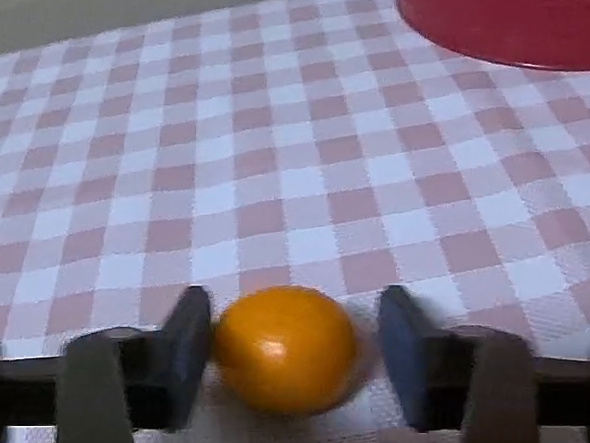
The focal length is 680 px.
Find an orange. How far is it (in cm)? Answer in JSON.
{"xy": [284, 347], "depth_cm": 13.4}
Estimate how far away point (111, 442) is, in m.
0.073
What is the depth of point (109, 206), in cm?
23.1
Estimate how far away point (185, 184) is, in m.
0.236
